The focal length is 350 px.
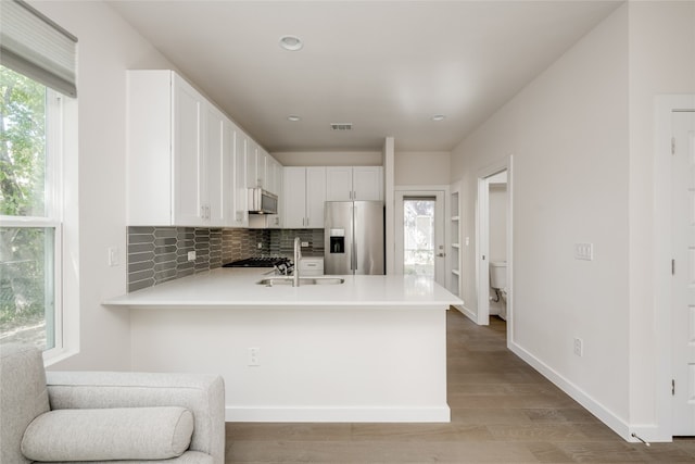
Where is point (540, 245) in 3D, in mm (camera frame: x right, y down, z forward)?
(1677, 113, 3041)

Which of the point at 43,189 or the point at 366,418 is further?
the point at 366,418

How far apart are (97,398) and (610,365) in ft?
9.05

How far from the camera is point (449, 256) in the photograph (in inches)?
227

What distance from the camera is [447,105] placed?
3.73 metres

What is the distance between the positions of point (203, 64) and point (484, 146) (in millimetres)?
3227

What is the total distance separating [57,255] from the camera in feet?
5.91

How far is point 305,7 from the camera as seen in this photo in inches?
82.7

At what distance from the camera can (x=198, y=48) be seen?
256cm

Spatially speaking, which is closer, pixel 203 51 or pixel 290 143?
pixel 203 51

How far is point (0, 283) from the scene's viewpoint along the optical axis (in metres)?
1.52

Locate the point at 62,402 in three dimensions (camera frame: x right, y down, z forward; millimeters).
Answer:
(-1088, 651, 1334)

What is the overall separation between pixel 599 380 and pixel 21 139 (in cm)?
354

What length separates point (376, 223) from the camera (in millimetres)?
4910

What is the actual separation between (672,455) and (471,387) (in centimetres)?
118

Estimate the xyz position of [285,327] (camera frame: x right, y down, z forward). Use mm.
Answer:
(-408, 624, 2283)

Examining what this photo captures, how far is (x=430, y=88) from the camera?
3.26 metres

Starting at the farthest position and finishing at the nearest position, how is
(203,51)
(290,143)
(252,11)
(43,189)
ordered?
(290,143) > (203,51) > (252,11) > (43,189)

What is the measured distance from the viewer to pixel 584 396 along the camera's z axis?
2434 millimetres

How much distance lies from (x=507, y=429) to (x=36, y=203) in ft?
9.53

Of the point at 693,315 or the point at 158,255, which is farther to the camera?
the point at 158,255

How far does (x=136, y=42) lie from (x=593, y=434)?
384 centimetres

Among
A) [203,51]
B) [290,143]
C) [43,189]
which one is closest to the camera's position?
[43,189]
